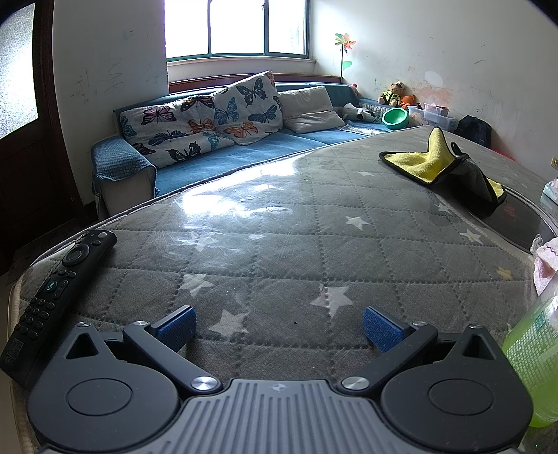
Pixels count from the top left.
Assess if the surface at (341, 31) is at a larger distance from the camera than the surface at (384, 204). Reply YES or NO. YES.
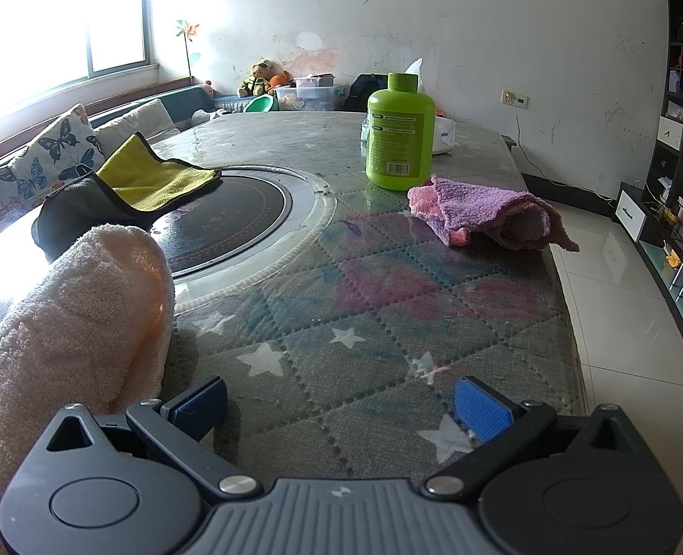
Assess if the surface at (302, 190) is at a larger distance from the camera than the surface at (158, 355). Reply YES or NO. YES.
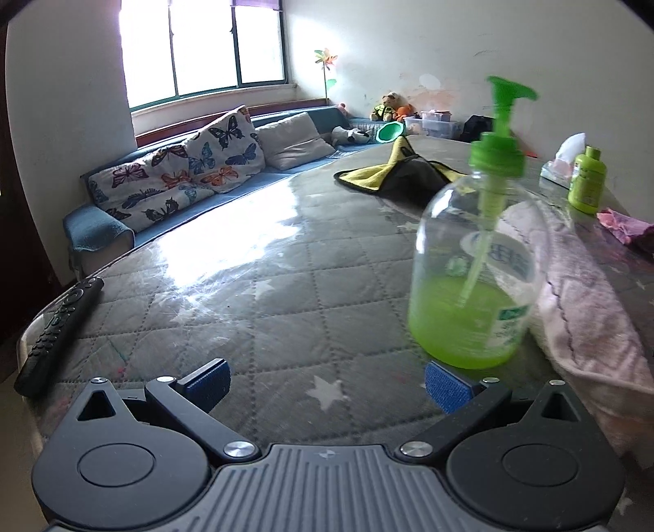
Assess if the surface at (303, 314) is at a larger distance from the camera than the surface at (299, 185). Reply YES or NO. NO.
